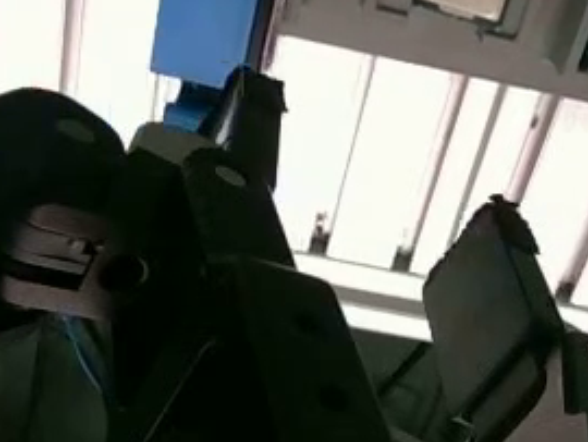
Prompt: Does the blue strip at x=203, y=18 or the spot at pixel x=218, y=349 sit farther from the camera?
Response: blue strip at x=203, y=18

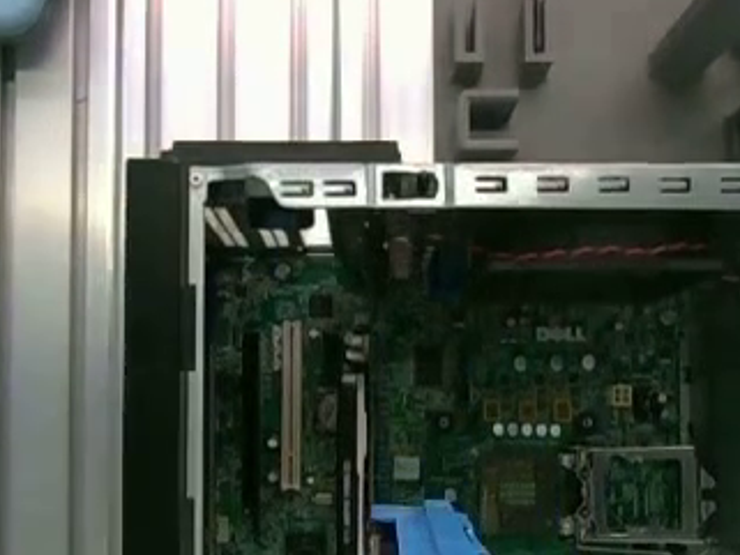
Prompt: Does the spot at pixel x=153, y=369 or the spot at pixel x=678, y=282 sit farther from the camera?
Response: spot at pixel x=678, y=282

